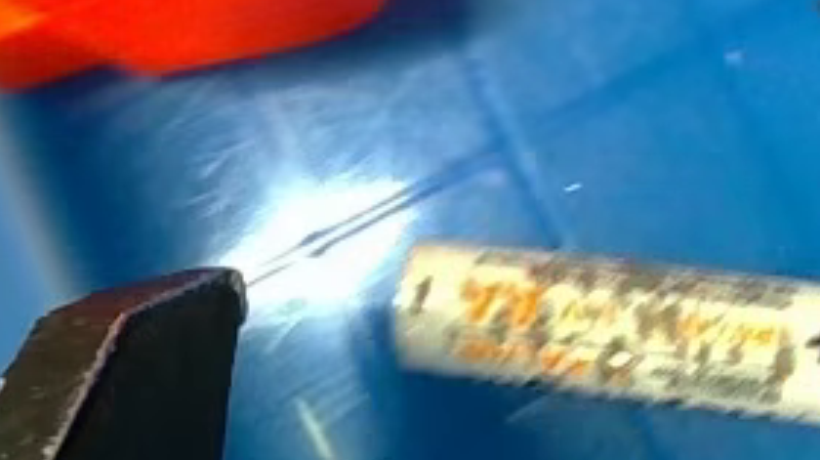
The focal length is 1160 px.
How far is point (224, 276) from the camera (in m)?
0.101
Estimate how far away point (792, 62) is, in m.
0.115
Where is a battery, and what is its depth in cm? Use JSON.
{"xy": [742, 344], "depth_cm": 10.2}
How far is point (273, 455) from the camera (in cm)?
11.8
